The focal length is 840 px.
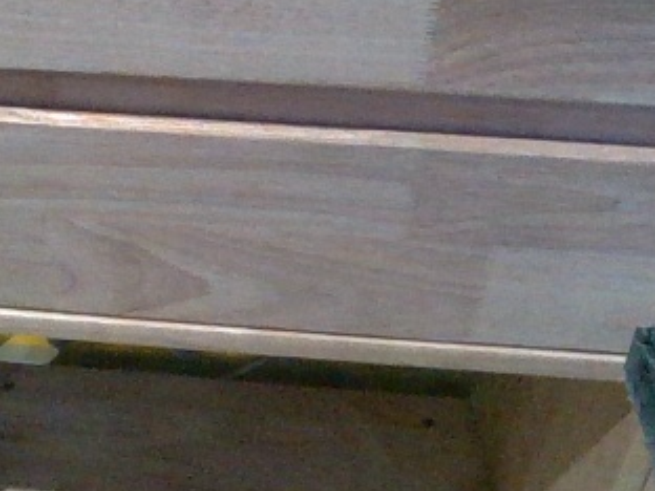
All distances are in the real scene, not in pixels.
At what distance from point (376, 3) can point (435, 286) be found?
0.553 ft

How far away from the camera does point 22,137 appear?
1.347 feet

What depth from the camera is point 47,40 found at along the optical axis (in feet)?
1.248

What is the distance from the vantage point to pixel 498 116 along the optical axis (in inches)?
16.65

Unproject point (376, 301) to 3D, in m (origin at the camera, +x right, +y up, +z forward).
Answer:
(0.026, -0.030, 0.481)

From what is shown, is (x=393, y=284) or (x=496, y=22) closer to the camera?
(x=496, y=22)

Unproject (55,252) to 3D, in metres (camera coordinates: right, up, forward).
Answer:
(-0.152, -0.004, 0.455)

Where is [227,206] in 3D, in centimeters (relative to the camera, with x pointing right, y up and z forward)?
(-5.3, 2.1, 43.9)

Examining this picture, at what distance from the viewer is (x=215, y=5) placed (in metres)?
0.373

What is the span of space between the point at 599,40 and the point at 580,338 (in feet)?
0.602

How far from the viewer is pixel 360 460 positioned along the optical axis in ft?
2.835

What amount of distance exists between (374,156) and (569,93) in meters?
0.096

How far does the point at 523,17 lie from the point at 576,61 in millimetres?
35

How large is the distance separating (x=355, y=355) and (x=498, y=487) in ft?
1.302

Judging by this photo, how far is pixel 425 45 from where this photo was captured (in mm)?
389

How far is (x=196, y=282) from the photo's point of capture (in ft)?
1.541

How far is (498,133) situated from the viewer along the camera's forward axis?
1.412 ft

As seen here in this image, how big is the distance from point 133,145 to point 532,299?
23.4 cm

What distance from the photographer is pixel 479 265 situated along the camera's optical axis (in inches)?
18.42
